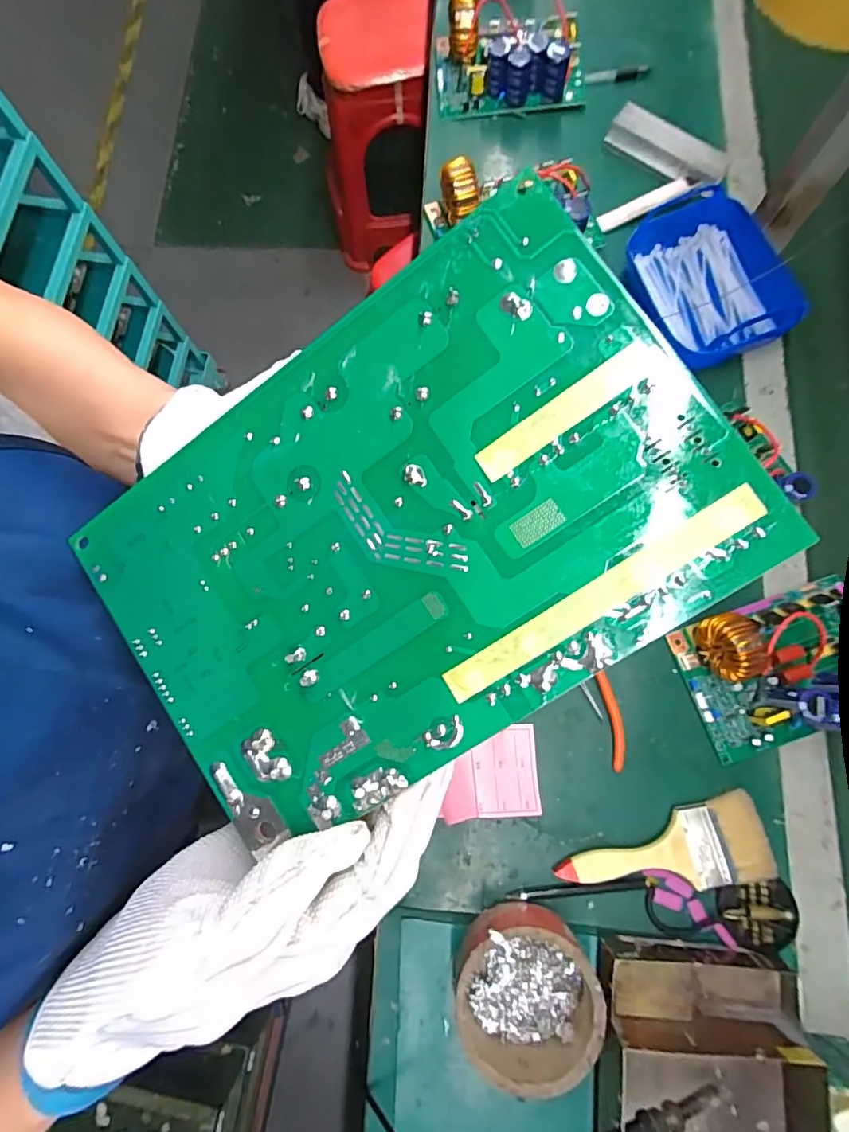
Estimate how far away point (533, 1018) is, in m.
0.418
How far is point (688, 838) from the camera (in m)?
0.472
